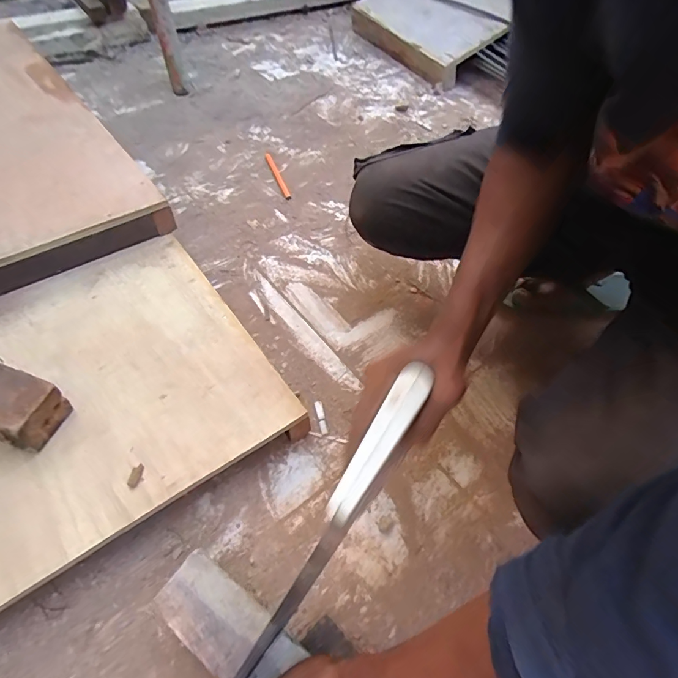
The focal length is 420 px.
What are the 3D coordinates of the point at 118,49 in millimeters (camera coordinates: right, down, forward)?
(-611, -801, 1172)

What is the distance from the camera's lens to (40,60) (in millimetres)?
877

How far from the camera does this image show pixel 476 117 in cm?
108.6

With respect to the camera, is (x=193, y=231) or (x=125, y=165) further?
(x=193, y=231)

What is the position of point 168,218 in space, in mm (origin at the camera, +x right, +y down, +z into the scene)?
(-259, -184, 643)

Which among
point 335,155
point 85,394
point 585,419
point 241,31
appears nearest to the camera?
point 585,419

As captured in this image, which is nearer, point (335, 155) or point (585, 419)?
point (585, 419)

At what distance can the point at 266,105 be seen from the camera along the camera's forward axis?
3.465 feet

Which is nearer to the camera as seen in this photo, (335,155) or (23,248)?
(23,248)

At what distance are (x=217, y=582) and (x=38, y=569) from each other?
0.170m

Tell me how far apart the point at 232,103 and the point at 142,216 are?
0.586 meters

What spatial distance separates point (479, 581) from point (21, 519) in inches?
18.53

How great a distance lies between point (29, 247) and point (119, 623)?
0.465 meters

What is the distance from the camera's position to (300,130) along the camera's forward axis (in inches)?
38.92

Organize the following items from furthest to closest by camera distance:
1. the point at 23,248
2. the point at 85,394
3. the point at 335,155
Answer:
the point at 335,155 → the point at 23,248 → the point at 85,394

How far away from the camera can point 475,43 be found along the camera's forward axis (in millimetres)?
1139

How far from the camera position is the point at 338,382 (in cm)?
58.7

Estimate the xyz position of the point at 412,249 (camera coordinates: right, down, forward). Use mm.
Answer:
(96, -118, 558)

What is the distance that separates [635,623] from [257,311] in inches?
22.07

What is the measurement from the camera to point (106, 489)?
0.431 metres

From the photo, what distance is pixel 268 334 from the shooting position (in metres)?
0.626

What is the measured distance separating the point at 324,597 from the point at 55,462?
1.032 feet

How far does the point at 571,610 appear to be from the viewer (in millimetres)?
194
